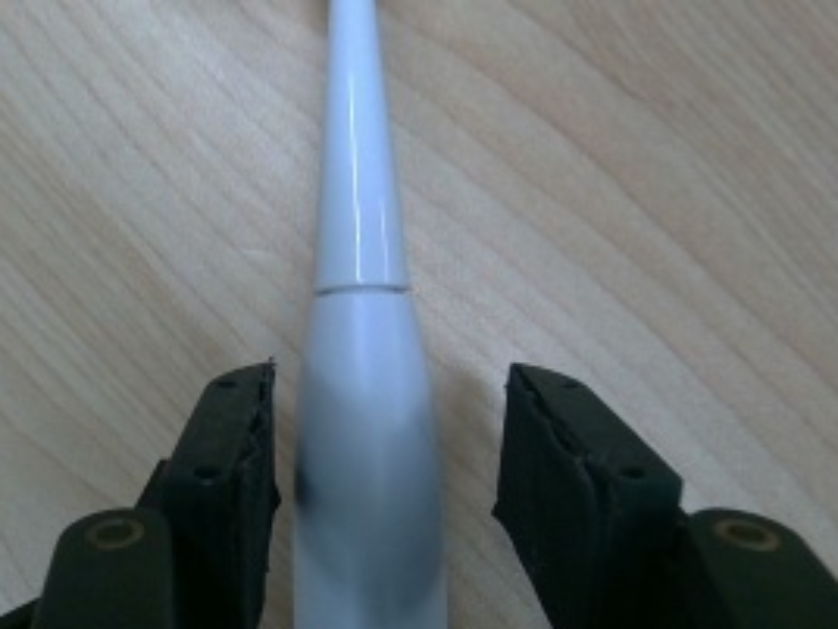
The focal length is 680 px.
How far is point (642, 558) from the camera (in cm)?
7.0
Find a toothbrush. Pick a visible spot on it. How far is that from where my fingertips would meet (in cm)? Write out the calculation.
Where the fingertips would meet: pixel (387, 414), depth ≈ 11.2 cm
Toothbrush: pixel (370, 571), depth ≈ 8.7 cm
Forward = object depth - fingertip depth = 8.7 - 11.2 = -2.5 cm
Right of the fingertips ≈ -0.4 cm
Down from the fingertips ≈ 1.9 cm
Distance = √(forward² + right² + down²) = √((-2.5)² + (-0.4)² + 1.9²) = 3.2 cm
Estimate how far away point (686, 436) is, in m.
0.12
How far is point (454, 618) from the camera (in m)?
0.12
